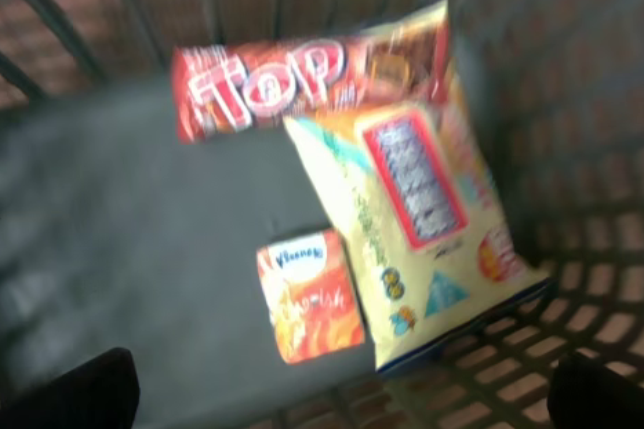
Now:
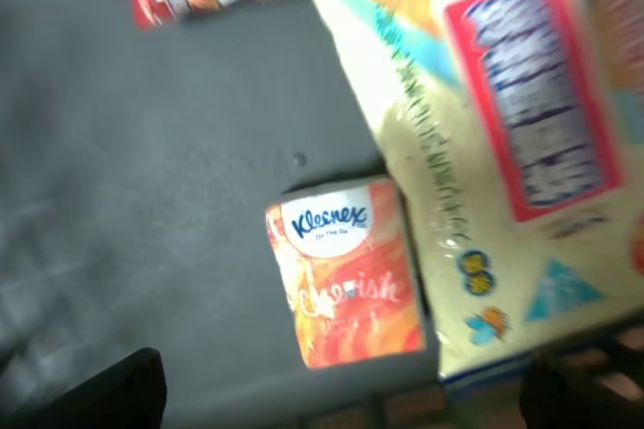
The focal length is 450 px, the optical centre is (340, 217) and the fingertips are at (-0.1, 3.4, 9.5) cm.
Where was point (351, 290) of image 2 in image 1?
[315, 301]
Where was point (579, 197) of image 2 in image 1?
[446, 232]
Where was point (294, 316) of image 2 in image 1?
[274, 327]
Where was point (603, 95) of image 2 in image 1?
[450, 176]
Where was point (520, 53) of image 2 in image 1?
[404, 155]
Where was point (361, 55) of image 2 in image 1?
[316, 157]
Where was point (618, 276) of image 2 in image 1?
[475, 281]
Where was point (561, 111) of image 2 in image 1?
[429, 184]
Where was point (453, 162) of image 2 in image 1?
[373, 214]
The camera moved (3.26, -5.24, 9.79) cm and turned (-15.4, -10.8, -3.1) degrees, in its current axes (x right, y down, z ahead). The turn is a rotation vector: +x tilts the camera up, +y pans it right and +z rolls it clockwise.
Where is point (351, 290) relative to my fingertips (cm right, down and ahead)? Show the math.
In image 1: (315, 301)
Lens distortion: small
With the camera's turn undone = (315, 301) rotated by (15.4, 10.8, 3.1) degrees = (399, 180)
Disparity in y = 180 - 290 = -110 px
Pixels from centre = 180 - 217 = -37 px
Depth = (focal length * move down - pixels from centre * move ahead) / disparity = (450 * (-5.24) - (-37) * 9.79) / (-110) = (-2358 - (-362.23)) / (-110) = -1995.77 / (-110) = 18.1 cm
Right of the camera = (x - centre x) * depth / focal length = (351 - 340) * 18.1 / 450 = 0.4 cm
Down from the camera = (y - centre y) * depth / focal length = (290 - 217) * 18.1 / 450 = 2.9 cm
Offset = (right, down, depth) - fingertips = (0.4, 2.9, 18.1) - (-0.1, 3.4, 9.5) = (0.5, -0.5, 8.6) cm
Between the fingers? no
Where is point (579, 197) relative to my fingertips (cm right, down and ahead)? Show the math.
In image 1: (446, 232)
Lens distortion: small
With the camera's turn undone = (446, 232) rotated by (15.4, 10.8, 3.1) degrees = (548, 114)
Disparity in y = 114 - 197 = -83 px
Pixels from centre = 114 - 217 = -103 px
Depth = (focal length * move down - pixels from centre * move ahead) / disparity = (450 * (-5.24) - (-103) * 9.79) / (-83) = (-2358 - (-1008.37)) / (-83) = -1349.63 / (-83) = 16.3 cm
Right of the camera = (x - centre x) * depth / focal length = (579 - 340) * 16.3 / 450 = 8.7 cm
Down from the camera = (y - centre y) * depth / focal length = (197 - 217) * 16.3 / 450 = -0.7 cm
Offset = (right, down, depth) - fingertips = (8.7, -0.7, 16.3) - (-0.1, 3.4, 9.5) = (8.8, -4.1, 6.8) cm
Between the fingers? no
